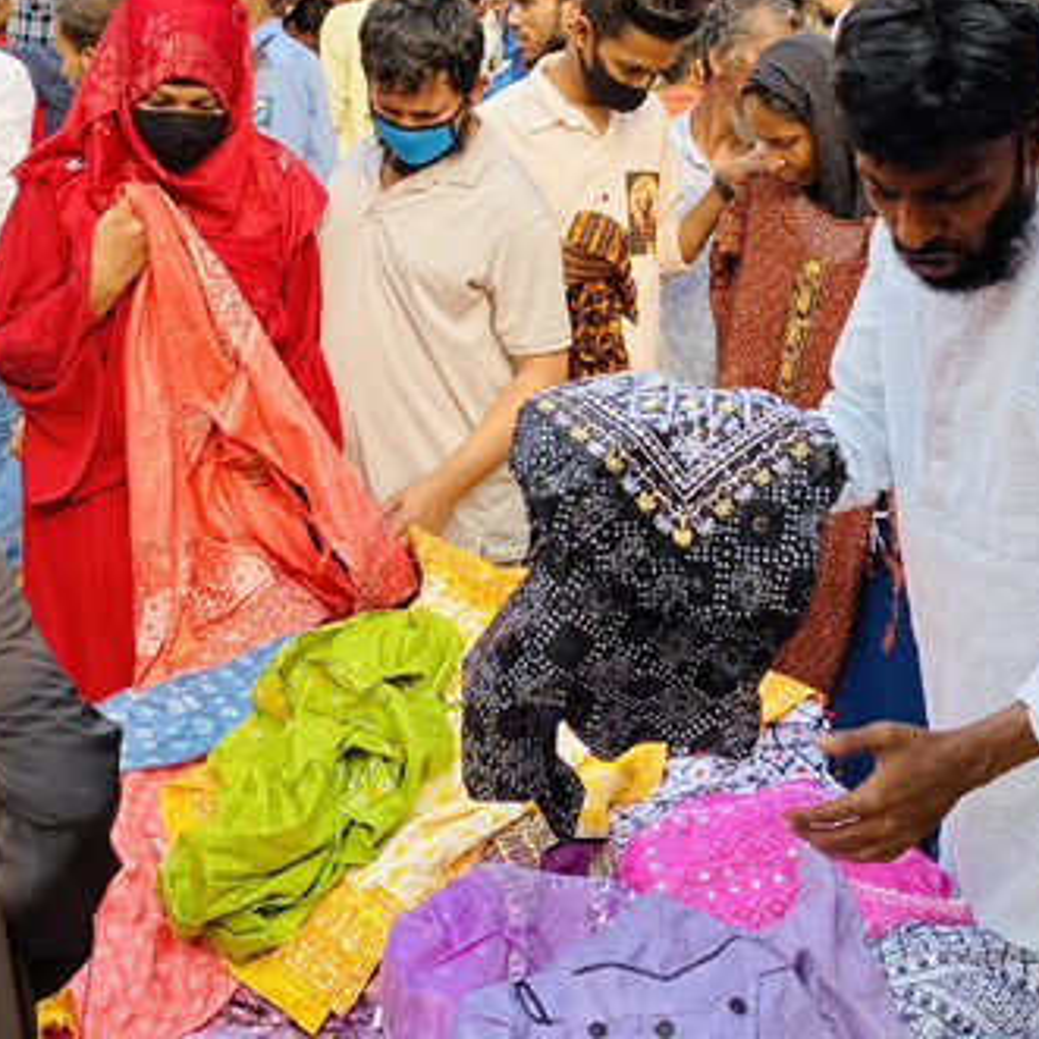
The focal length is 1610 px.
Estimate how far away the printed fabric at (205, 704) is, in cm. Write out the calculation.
Endpoints: (96, 707), (289, 640)
Physical size ≈ 33.7 cm
Size in pixels = √((289 − 96)² + (707 − 640)²) = 204 px
Distance = focal length × physical size / size in pixels = 1610 × 33.7 / 204 = 266.0 cm
